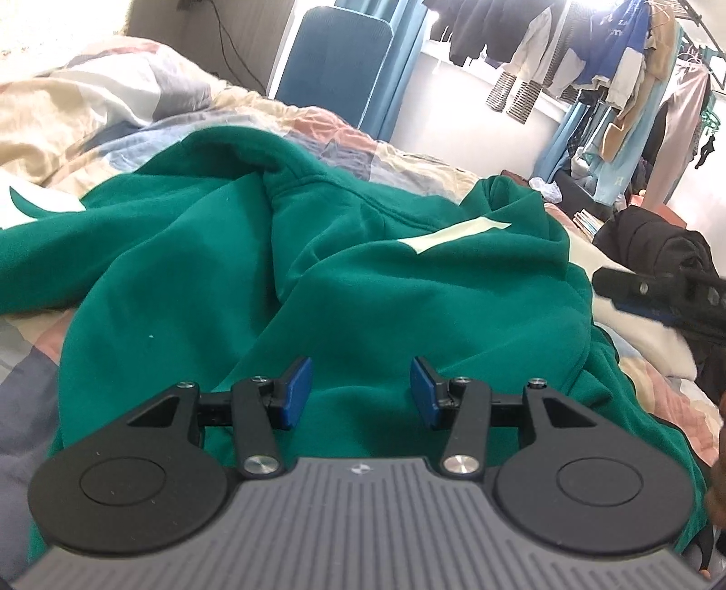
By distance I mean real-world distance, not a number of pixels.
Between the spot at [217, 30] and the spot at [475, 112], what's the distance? It's about 176.5 centimeters.
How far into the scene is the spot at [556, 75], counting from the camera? About 131.7 centimeters.
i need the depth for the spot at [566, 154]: Estimated at 194.9 centimeters.
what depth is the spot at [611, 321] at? Estimated at 41.0 centimeters.
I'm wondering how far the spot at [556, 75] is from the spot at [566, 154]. Around 76.8 centimeters.
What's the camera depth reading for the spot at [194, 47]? It's 111.8 centimeters away.
